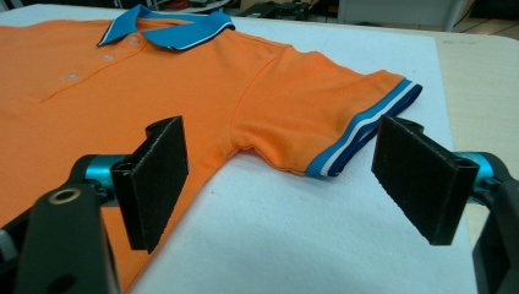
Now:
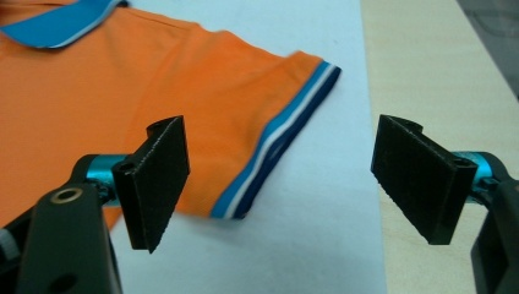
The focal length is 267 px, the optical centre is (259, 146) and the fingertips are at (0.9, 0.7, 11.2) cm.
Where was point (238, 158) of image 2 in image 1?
[330, 135]
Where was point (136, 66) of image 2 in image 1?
[241, 67]
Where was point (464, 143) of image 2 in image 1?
out of view
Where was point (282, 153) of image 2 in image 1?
[369, 137]
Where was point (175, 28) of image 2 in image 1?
[272, 47]
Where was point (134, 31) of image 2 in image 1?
[238, 45]
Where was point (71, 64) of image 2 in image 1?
[189, 61]
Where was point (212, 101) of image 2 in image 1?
[304, 97]
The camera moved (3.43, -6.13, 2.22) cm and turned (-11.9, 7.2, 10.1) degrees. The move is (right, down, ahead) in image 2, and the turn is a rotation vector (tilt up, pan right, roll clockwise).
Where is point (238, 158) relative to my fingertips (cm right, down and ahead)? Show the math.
Same point in image 1: (330, 135)
Lens distortion: small
Corrected for the turn = (330, 135) rotated by (11.9, -7.2, -10.1) degrees = (289, 70)
Disparity in y = 70 - 158 = -88 px
Pixels from centre = 70 - 146 = -76 px
Depth = (focal length * move down - pixels from centre * move ahead) / disparity = (267 * (-6.13) - (-76) * 2.22) / (-88) = (-1636.71 - (-168.72)) / (-88) = -1467.99 / (-88) = 16.7 cm
Right of the camera = (x - centre x) * depth / focal length = (238 - 259) * 16.7 / 267 = -1.3 cm
Down from the camera = (y - centre y) * depth / focal length = (158 - 146) * 16.7 / 267 = 0.8 cm
From the fingertips = (right, down, depth) - fingertips = (-1.3, 0.8, 16.7) - (0.9, 0.7, 11.2) = (-2.2, 0.1, 5.5) cm
If I closed now, would that point be between the fingertips? no
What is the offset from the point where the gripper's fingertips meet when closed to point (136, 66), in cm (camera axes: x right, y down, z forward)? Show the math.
Same point in image 1: (241, 67)
Lens distortion: small
Corrected for the turn = (241, 67) rotated by (11.9, -7.2, -10.1) degrees = (183, 8)
Disparity in y = 8 - 66 = -58 px
Pixels from centre = 8 - 146 = -138 px
Depth = (focal length * move down - pixels from centre * move ahead) / disparity = (267 * (-6.13) - (-138) * 2.22) / (-58) = (-1636.71 - (-306.36)) / (-58) = -1330.35 / (-58) = 22.9 cm
Right of the camera = (x - centre x) * depth / focal length = (136 - 259) * 22.9 / 267 = -10.5 cm
Down from the camera = (y - centre y) * depth / focal length = (66 - 146) * 22.9 / 267 = -6.9 cm
From the fingertips = (right, down, depth) - fingertips = (-10.5, -6.9, 22.9) - (0.9, 0.7, 11.2) = (-11.4, -7.6, 11.7) cm
If I closed now, would that point be between the fingertips? no
